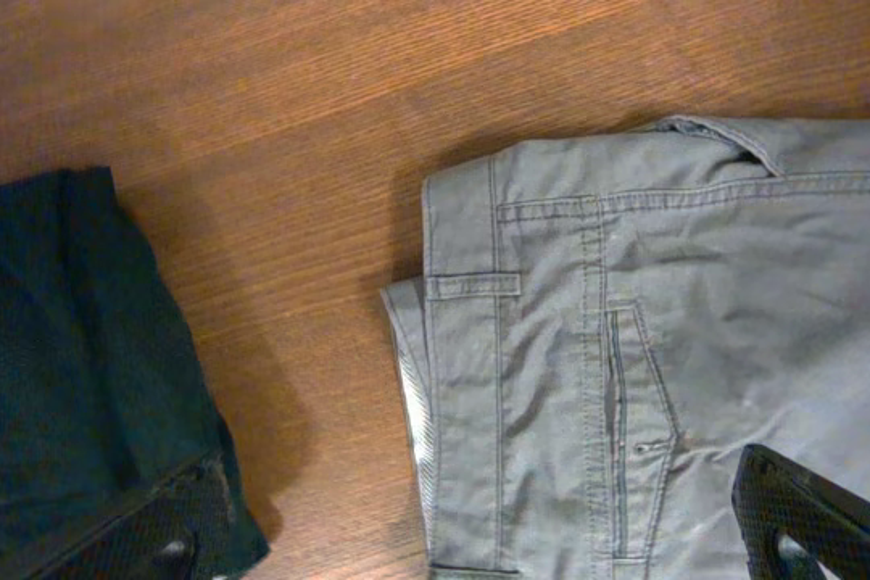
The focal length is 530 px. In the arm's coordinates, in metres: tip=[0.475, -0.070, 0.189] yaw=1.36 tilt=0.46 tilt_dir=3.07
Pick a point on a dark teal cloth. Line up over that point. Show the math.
Dark teal cloth: pixel (91, 408)
Going straight down, the gripper lands at: (505, 357)
Gap right in the image: about -0.199 m
Gap up in the image: about -0.024 m
Image right, in the arm's axes = (cos(yaw), sin(yaw)) = (cos(1.36), sin(1.36)) = (0.209, 0.978)
Image up, in the arm's axes = (-sin(yaw), cos(yaw)) = (-0.978, 0.209)
Move = gap right * image right + gap up * image up = -0.199 * (0.209, 0.978) + (-0.024) * (-0.978, 0.209) = (-0.018, -0.200) m
Goal = tip + move = (0.475, -0.070) + (-0.018, -0.200) = (0.457, -0.270) m
Length of the move = sqrt((-0.018)^2 + (-0.200)^2) = 0.201 m
Already lined up (within 0.02 m)? 0.201 >= 0.02, so no
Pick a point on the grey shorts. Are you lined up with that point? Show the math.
Grey shorts: pixel (706, 289)
Going straight down, the gripper lands at: (505, 357)
Gap right in the image: about 0.101 m
Gap up in the image: about 0.036 m
Image right, in the arm's axes = (cos(yaw), sin(yaw)) = (cos(1.36), sin(1.36)) = (0.209, 0.978)
Image up, in the arm's axes = (-sin(yaw), cos(yaw)) = (-0.978, 0.209)
Move = gap right * image right + gap up * image up = 0.101 * (0.209, 0.978) + 0.036 * (-0.978, 0.209) = (-0.014, 0.106) m
Goal = tip + move = (0.475, -0.070) + (-0.014, 0.106) = (0.461, 0.036) m
Length of the move = sqrt((-0.014)^2 + 0.106^2) = 0.107 m
Lined up (within 0.02 m)? 0.107 >= 0.02, so no
